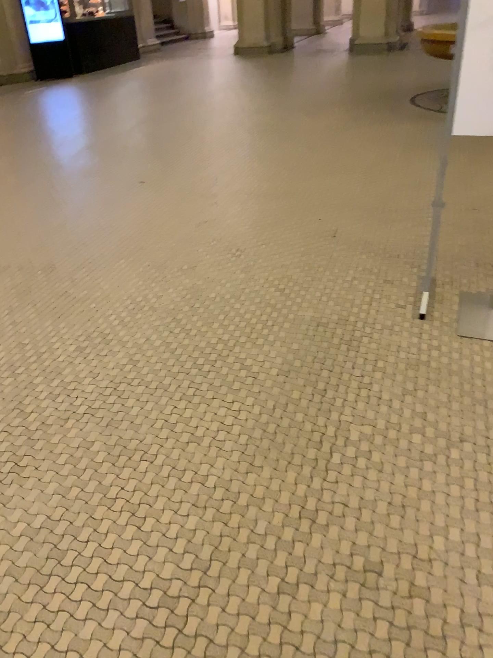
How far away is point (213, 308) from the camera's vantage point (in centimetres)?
261

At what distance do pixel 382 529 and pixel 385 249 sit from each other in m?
1.90

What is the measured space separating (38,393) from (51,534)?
702mm

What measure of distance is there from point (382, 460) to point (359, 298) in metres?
1.05

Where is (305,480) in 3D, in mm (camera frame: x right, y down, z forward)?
(184, 486, 1664)

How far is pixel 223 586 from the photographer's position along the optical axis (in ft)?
4.52

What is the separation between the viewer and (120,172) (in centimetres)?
463

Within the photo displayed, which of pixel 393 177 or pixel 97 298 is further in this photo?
pixel 393 177

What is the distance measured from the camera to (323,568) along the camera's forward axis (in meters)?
1.41

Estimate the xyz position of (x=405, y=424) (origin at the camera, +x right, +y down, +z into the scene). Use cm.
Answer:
(55, 35, 185)

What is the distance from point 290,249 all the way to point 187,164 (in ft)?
6.40

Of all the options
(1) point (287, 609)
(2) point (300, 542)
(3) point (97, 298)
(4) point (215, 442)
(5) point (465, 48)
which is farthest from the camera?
(3) point (97, 298)

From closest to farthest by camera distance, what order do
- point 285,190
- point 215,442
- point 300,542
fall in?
point 300,542, point 215,442, point 285,190

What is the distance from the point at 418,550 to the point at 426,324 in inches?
45.1

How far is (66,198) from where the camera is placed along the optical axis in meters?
4.18

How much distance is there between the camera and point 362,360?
2178 millimetres

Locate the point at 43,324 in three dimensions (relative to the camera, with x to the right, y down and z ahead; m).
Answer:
(-0.96, 0.01, 2.58)

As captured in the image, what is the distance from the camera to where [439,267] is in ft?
9.30

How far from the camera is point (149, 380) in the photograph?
214cm

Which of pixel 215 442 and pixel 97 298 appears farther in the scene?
pixel 97 298

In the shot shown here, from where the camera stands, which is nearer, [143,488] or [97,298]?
[143,488]

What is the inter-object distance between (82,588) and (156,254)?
82.7 inches

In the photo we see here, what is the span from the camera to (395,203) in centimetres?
369
